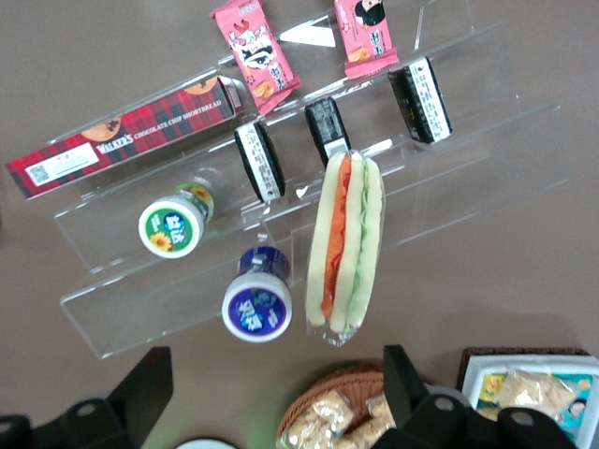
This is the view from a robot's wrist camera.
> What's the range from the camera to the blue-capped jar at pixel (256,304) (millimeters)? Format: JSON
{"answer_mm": 280}
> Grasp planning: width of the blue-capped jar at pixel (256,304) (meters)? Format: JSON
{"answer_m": 0.050}
